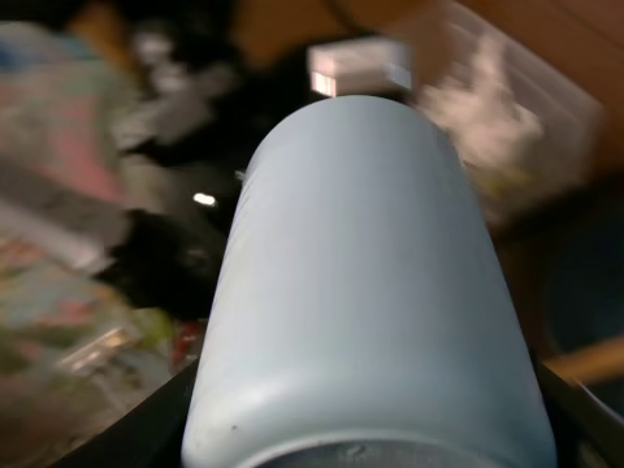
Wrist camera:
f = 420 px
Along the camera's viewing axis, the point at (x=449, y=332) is 6.5 cm out.
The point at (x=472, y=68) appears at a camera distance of 57.7 cm.
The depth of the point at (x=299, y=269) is 7.4 cm.
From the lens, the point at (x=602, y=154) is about 42.0 cm away.
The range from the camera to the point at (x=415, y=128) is 10.2 cm.
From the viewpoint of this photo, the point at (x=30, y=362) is 142.6 cm away.
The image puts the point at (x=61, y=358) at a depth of 145.3 cm.
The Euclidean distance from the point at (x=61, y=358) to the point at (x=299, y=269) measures 165.1 cm.
